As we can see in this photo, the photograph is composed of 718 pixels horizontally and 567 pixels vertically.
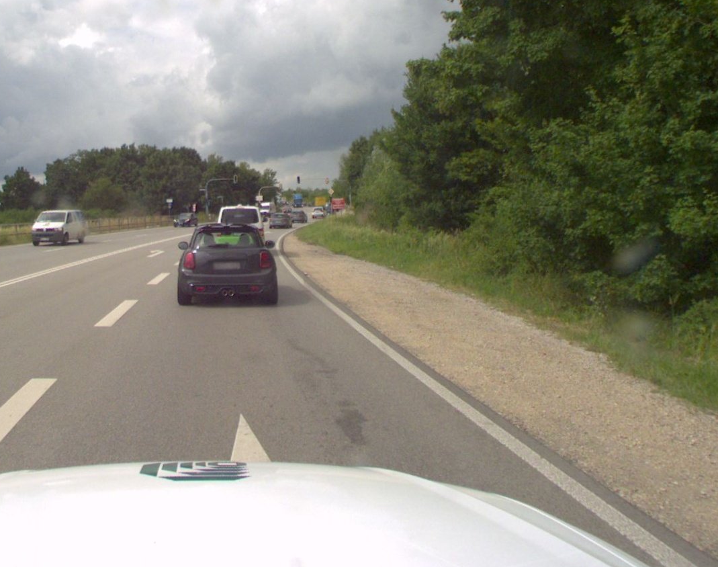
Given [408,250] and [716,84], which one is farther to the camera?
[408,250]

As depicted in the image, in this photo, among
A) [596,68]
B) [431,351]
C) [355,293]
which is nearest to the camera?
[431,351]

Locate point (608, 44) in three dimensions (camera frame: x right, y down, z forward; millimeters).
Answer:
(3952, -3970, 11933)

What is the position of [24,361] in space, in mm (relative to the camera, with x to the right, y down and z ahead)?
(-3507, 855, 6363)

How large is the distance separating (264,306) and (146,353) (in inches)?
161

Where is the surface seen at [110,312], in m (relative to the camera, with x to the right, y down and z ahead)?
(-3.94, 0.50, 9.85)

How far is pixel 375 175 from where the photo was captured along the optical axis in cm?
5139

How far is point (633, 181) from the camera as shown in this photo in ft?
35.2

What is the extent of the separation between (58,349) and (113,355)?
2.48ft

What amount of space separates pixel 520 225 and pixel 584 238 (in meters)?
1.93

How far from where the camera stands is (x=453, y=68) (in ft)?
41.3

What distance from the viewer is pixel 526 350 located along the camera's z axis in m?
8.77

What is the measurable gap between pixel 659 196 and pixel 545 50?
127 inches

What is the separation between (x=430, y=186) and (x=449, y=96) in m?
17.8

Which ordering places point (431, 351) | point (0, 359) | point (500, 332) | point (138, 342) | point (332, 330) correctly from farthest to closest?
point (500, 332) > point (332, 330) > point (431, 351) > point (138, 342) > point (0, 359)

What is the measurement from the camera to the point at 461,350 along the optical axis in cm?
830

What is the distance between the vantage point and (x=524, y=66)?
42.9ft

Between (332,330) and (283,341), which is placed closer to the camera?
(283,341)

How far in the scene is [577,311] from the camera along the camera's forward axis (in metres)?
12.8

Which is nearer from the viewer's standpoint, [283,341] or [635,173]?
[283,341]

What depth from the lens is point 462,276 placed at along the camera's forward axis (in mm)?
17464

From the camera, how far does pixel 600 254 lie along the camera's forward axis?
12.6m

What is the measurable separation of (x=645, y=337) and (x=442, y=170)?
20.1 meters
